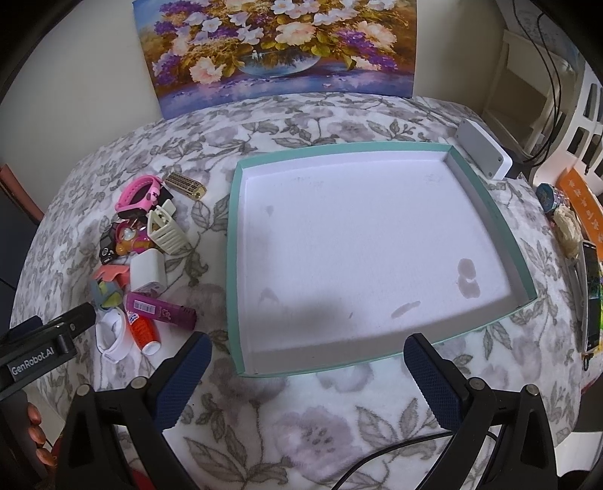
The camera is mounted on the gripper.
What's the camera's distance to the empty teal-rimmed tray located at column 232, row 241?

Approximately 201 millimetres

The white box located at column 484, row 155 — depth?

Approximately 243 millimetres

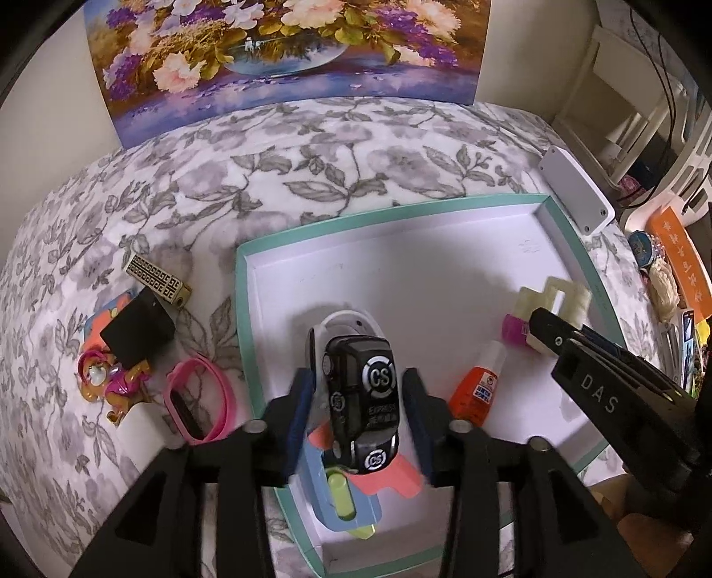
What's the camera's distance to the point at column 476, row 383?

Approximately 148 millimetres

The orange glue bottle located at column 479, row 387 — depth?

Approximately 147 millimetres

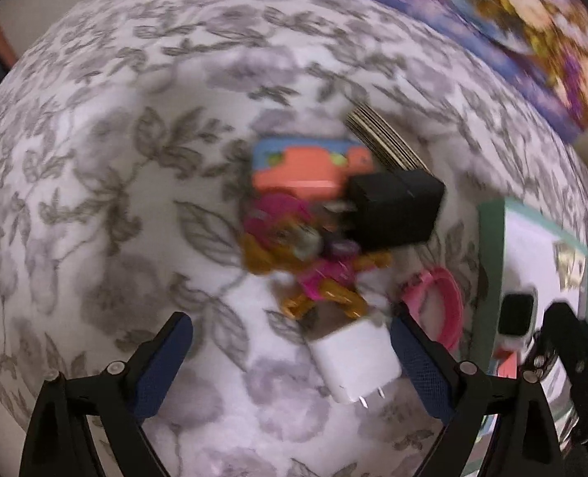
What's the camera's distance to the point at column 492, row 248?

Approximately 145 millimetres

The white plug-in charger located at column 352, row 363 — depth?

Approximately 114 millimetres

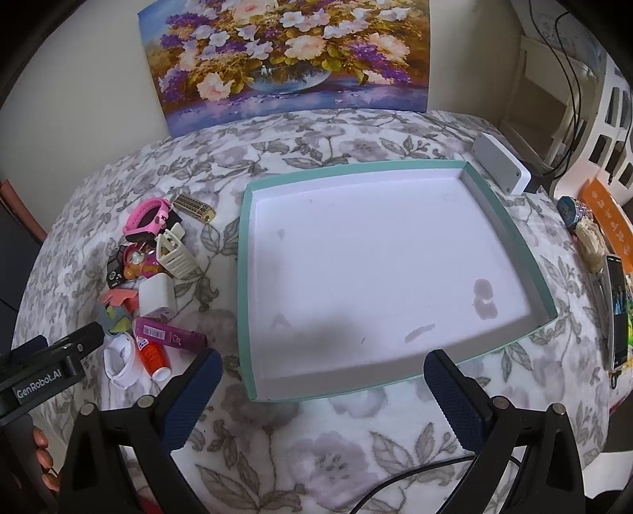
What's the camera's distance to the point at column 404, row 359?

Approximately 181 millimetres

The shallow teal-rimmed white tray located at column 243, row 253 — depth?

Approximately 216 millimetres

